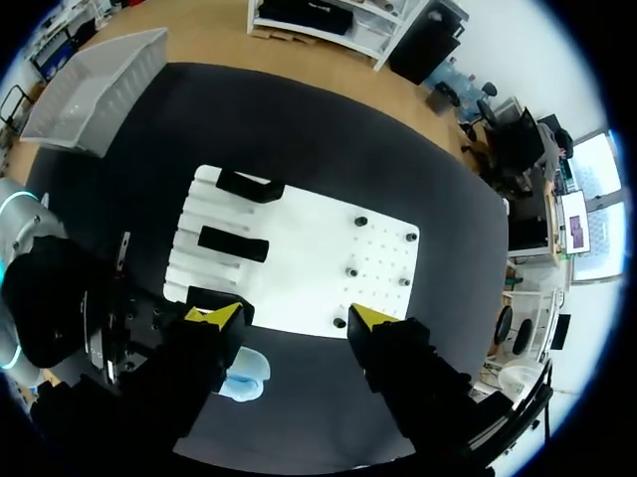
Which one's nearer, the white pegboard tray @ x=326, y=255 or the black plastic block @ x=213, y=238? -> The black plastic block.
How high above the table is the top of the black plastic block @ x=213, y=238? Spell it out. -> Four centimetres.
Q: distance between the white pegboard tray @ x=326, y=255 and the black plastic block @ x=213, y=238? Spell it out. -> Twelve centimetres.
